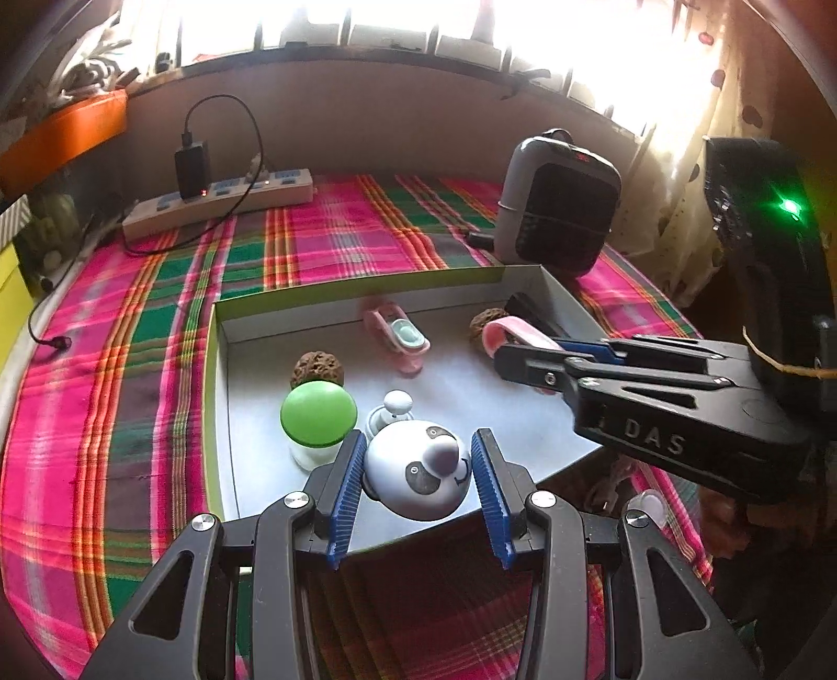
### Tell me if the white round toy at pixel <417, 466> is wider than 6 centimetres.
no

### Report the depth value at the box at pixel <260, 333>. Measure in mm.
186 millimetres

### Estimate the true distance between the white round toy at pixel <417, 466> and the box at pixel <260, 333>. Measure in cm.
13.8 centimetres

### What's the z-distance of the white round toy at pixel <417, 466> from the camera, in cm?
10.4 centimetres

